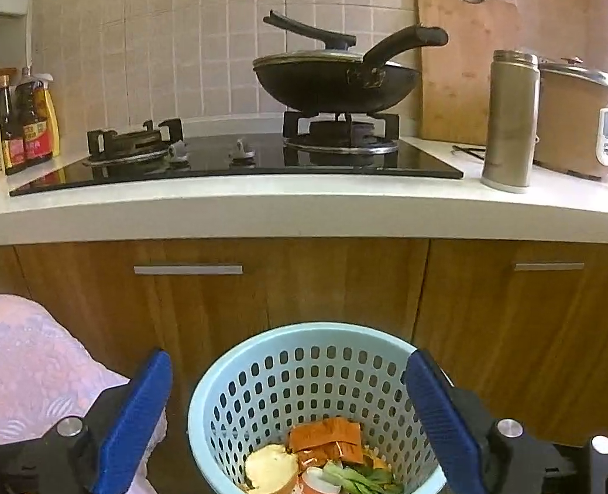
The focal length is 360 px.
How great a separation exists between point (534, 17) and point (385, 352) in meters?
1.058

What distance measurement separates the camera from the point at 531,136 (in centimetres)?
38.5

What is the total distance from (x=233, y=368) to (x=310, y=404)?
0.501 ft

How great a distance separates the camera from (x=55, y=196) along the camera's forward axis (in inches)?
16.82

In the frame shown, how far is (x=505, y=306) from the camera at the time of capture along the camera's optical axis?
1.541 ft

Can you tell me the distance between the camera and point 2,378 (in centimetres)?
24.4

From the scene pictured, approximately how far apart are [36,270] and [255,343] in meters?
0.358

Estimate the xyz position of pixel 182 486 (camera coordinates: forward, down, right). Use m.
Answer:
(0.668, 0.552, -0.280)

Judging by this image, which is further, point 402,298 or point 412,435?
point 402,298

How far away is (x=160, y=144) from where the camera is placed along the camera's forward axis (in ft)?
2.174

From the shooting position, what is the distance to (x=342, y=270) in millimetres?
441

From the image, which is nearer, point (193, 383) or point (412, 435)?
point (412, 435)

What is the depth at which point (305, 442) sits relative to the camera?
1.423 feet

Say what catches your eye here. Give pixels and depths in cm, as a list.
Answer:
- blue basket [428,489]: 23.0 cm
- trash [322,468]: 39.8 cm

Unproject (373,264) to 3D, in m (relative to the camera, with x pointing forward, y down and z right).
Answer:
(0.438, 0.021, 0.085)

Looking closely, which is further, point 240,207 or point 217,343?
point 217,343

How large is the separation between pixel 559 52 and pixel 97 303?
4.346 feet

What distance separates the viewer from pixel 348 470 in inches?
15.15
